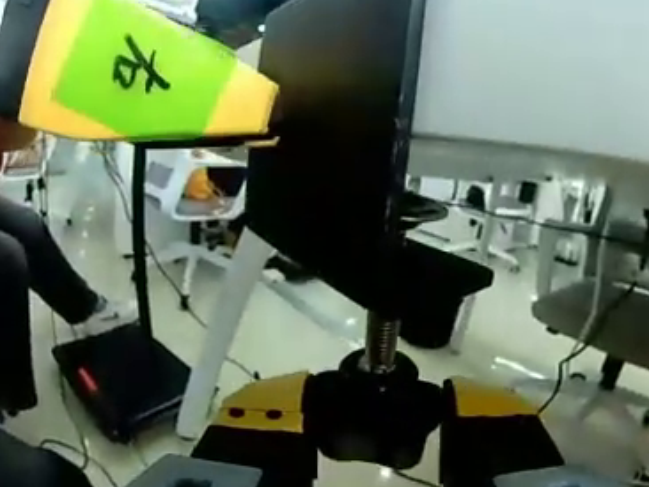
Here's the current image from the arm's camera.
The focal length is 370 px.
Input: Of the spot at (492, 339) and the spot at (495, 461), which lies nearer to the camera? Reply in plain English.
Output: Looking at the spot at (492, 339) and the spot at (495, 461), what sits nearer the lens is the spot at (495, 461).
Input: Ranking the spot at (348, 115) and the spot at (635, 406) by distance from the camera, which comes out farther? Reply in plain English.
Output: Out of the spot at (348, 115) and the spot at (635, 406), the one further from the camera is the spot at (635, 406).
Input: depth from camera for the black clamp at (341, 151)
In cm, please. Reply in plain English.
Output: The camera is separated from the black clamp at (341, 151) by 5.7 centimeters.
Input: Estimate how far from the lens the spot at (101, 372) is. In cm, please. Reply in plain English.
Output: The z-distance from the camera to the spot at (101, 372) is 84.2 centimeters.
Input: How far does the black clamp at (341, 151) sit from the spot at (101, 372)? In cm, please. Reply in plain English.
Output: The straight-line distance between the spot at (101, 372) and the black clamp at (341, 151) is 106.2 centimeters.
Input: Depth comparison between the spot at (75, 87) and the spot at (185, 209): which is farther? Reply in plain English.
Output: Between the spot at (75, 87) and the spot at (185, 209), the more distant from the lens is the spot at (185, 209).
